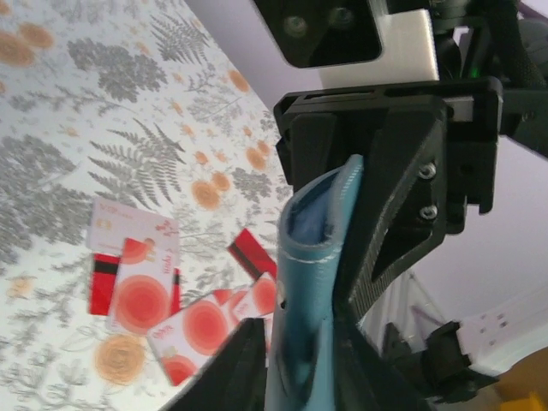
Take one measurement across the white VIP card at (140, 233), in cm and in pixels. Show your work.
Actual size ≈ 8.6 cm
Endpoints: (91, 223), (178, 241)
Apparent size = √((178 - 91)² + (241 - 223)²) = 89 px
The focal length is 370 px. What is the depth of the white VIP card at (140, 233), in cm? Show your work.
Depth = focal length × actual size / apparent size = 370 × 8.6 / 89 = 35.8 cm
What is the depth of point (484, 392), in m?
0.82
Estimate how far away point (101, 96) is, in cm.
40.6
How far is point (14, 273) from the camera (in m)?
0.27
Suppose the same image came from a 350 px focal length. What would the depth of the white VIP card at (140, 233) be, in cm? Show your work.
Depth = focal length × actual size / apparent size = 350 × 8.6 / 89 = 33.8 cm
